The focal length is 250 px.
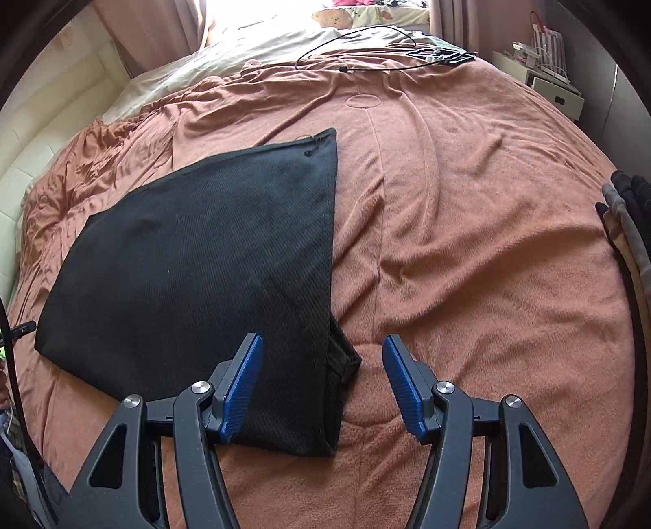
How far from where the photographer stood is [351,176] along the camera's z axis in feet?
0.767

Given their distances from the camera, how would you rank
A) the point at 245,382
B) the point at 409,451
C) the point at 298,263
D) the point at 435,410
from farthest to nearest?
the point at 298,263, the point at 409,451, the point at 245,382, the point at 435,410

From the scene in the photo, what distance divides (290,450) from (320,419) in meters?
0.031

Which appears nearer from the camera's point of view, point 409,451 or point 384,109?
point 409,451

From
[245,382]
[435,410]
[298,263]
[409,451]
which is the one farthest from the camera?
[298,263]

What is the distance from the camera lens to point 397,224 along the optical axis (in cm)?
18.9

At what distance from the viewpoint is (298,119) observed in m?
0.332

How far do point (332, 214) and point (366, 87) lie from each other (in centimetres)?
31.0

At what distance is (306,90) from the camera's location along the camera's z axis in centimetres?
36.3

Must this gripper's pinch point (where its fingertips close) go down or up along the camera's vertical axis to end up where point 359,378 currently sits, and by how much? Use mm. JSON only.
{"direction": "down", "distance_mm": 29}

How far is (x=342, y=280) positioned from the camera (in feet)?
0.582

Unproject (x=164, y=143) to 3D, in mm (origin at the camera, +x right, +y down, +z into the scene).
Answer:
(-365, -308, 446)

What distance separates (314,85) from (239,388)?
470 millimetres

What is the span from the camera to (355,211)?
0.199 metres

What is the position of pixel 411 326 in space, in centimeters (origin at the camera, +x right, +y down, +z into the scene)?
(5.7, 3.2, 15.3)

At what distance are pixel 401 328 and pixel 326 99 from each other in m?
0.381

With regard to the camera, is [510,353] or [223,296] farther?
[223,296]

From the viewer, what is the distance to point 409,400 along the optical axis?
7.9 centimetres

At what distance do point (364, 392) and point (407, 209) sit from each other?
14.5cm

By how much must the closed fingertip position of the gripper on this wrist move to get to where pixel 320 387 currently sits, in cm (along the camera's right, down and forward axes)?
(-0.2, 3.3, 1.8)

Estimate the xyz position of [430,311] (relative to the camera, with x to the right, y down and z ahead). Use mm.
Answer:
(70, 23, 153)

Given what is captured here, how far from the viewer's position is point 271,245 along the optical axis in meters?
0.210

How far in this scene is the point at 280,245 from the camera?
8.16 inches

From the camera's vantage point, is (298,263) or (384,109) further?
(384,109)

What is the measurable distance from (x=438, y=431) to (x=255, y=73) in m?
0.696

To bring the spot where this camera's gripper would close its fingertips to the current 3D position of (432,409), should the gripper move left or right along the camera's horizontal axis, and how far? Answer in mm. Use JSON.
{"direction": "right", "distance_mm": 35}

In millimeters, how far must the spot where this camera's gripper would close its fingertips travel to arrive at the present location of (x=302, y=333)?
42
